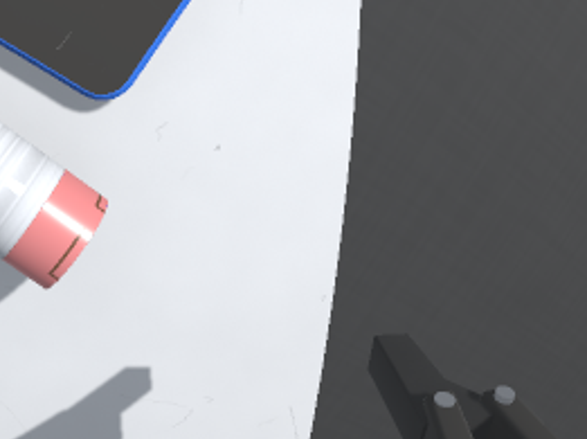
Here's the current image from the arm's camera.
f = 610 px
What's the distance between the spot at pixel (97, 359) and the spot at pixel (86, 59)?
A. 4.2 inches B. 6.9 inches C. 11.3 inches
A
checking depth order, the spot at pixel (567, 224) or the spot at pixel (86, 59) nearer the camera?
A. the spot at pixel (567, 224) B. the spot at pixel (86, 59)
B
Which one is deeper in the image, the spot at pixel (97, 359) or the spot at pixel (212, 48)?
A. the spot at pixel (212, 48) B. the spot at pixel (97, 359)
B
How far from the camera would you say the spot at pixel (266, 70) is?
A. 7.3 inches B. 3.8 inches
A
